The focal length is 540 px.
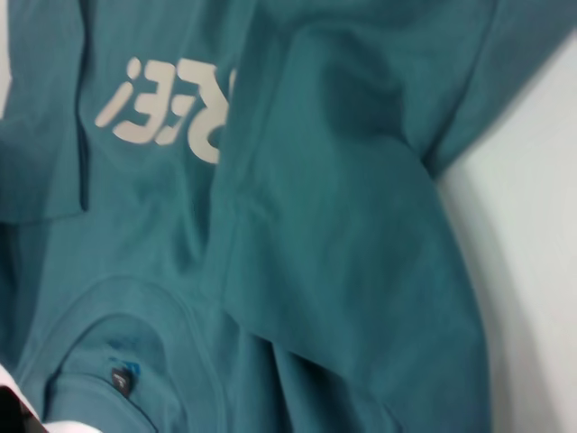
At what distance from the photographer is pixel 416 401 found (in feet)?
0.696

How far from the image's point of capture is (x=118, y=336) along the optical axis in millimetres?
346

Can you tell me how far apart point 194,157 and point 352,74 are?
11.1 cm

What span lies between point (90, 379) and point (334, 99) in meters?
0.251

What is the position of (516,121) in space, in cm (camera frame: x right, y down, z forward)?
(8.5, -3.7, 21.0)

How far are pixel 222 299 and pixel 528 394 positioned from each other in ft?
0.464

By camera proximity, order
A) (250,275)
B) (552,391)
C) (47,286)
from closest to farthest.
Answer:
(552,391) → (250,275) → (47,286)

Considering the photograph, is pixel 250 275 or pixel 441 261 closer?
pixel 441 261

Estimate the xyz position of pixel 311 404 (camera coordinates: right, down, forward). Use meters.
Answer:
(0.008, 0.081, 0.241)

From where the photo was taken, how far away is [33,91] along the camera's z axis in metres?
0.437

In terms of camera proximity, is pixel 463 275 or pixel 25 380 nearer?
pixel 463 275

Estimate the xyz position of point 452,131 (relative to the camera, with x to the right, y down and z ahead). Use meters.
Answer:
(0.063, -0.035, 0.219)

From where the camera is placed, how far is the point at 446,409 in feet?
0.680

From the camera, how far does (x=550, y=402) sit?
0.197 meters

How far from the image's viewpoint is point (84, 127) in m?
0.385

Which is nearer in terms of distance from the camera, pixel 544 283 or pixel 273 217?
pixel 544 283

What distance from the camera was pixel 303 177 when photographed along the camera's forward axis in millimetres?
237

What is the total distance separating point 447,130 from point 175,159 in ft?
0.519

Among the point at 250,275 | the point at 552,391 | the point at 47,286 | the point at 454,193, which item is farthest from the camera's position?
the point at 47,286

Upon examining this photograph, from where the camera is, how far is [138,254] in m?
0.338

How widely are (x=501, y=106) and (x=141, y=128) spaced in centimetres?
22.5

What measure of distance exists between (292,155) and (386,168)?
4.4 cm

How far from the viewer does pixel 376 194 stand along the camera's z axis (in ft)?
0.720
